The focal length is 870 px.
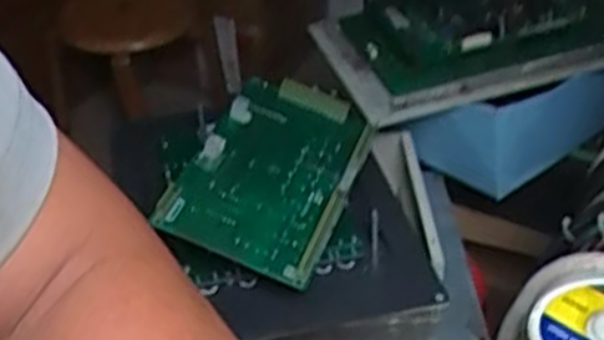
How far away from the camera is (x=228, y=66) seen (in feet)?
5.22

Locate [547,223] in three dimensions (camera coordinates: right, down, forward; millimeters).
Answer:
(227, 50, 809)

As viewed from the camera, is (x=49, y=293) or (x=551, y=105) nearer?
(x=49, y=293)

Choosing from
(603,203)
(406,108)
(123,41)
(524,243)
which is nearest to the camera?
(603,203)

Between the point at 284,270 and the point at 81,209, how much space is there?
1.104 ft

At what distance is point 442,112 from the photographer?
0.74 meters

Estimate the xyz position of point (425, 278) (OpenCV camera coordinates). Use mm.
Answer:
(90, 79, 639)

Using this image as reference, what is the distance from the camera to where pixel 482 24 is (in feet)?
2.56

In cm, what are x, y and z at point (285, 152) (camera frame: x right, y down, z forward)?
(-1.3, -1.4, 67.8)

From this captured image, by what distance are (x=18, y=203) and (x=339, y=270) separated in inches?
16.79

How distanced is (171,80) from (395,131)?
39.72 inches

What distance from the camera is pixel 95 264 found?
25.2cm

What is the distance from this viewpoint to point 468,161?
2.540ft

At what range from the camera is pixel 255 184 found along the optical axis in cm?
64.6

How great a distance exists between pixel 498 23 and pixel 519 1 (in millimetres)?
26

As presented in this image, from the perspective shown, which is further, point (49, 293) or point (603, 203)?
point (603, 203)

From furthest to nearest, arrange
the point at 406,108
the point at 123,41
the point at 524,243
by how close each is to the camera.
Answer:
the point at 123,41 > the point at 524,243 > the point at 406,108

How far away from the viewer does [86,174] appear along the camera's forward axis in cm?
27.2

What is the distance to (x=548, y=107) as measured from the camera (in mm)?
769

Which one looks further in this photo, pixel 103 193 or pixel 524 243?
pixel 524 243

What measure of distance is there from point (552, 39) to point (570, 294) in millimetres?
478

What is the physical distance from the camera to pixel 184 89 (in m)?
1.69

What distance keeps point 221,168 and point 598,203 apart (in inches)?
10.73
